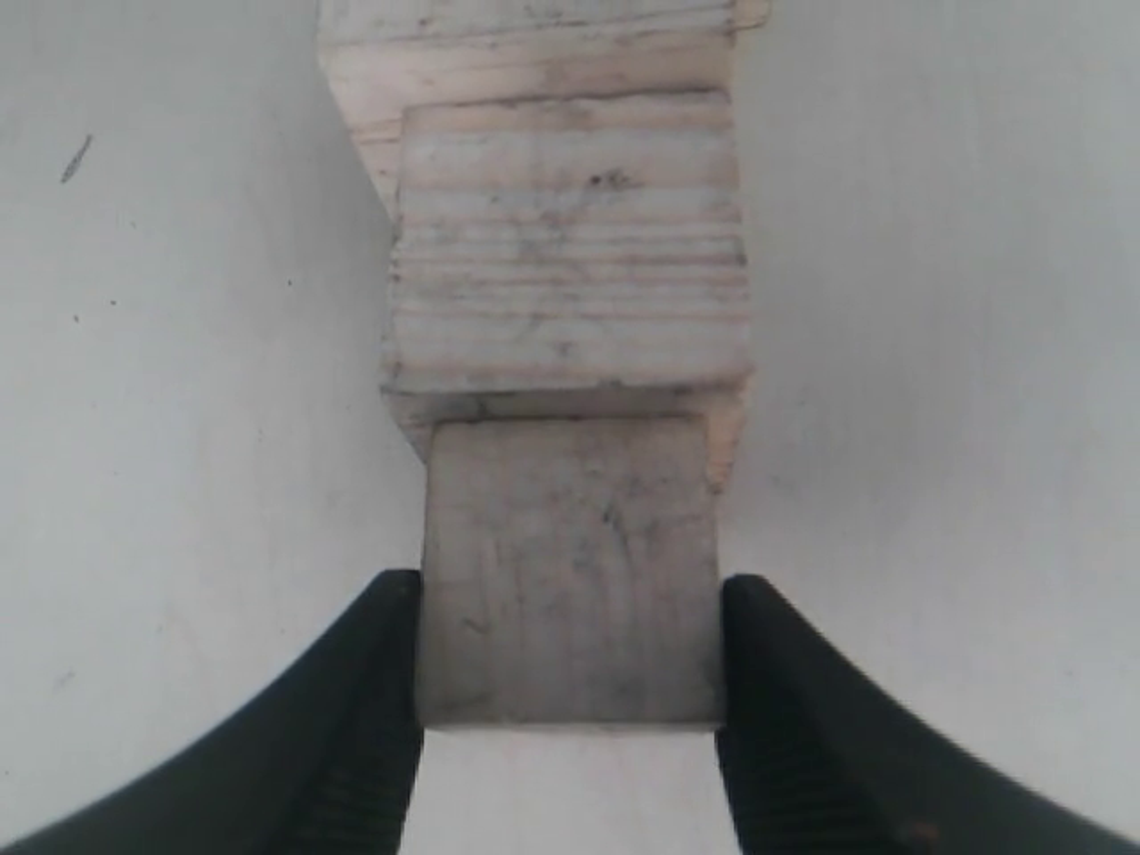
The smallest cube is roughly 39 millimeters across.
